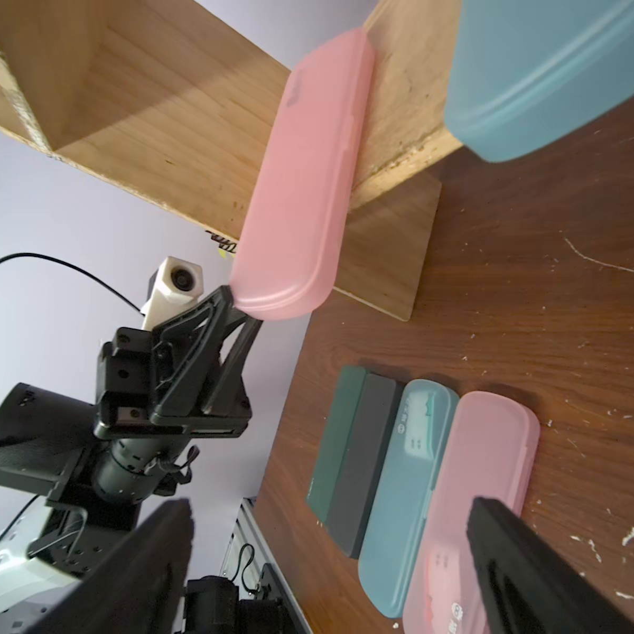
Would the pink case at pixel <294, 227> be too far for the gripper if its fingertips can move just 0.08 m?
Yes
Seen from the wrist camera, is moving the light teal case at pixel <417, 445> toward the pink case at pixel <294, 227> a move to the right or to the left?
Left
In the wrist camera image, which vertical direction is the light teal case at pixel <417, 445> from the pink case at pixel <294, 227>? Reply with down or up.
Down
With respect to the camera, is the light teal case at pixel <417, 445> moved farther or closer when it's brought to the pink case at pixel <294, 227>?
Closer
